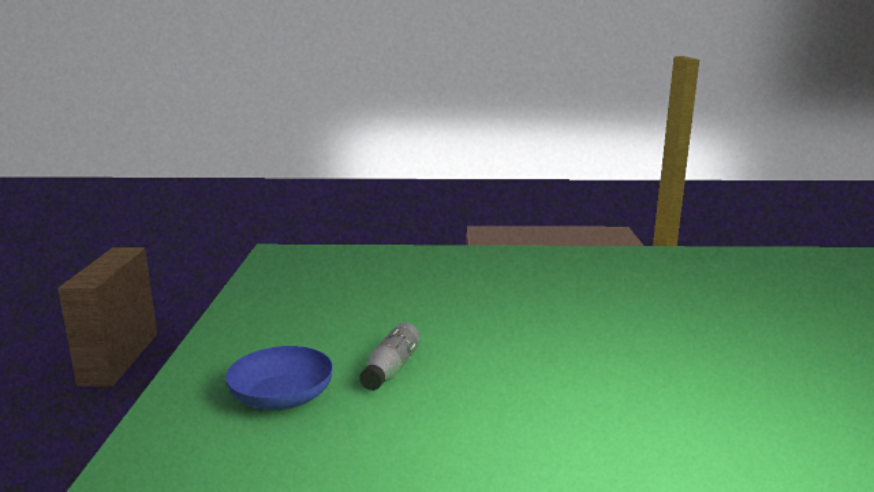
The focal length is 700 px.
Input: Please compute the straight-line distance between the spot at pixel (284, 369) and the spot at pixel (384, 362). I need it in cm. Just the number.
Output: 14.3
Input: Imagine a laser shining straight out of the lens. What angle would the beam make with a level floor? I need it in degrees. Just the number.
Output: 19
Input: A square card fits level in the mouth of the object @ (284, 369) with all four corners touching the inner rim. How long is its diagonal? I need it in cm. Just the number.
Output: 13.0
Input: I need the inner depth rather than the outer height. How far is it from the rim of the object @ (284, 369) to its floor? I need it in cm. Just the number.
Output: 3.1
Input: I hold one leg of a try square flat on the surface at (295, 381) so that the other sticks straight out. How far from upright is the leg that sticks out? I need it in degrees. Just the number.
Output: 1
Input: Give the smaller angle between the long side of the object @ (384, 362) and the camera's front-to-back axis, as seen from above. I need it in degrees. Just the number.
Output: 18
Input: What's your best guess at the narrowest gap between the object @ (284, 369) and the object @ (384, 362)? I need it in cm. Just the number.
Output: 3.5
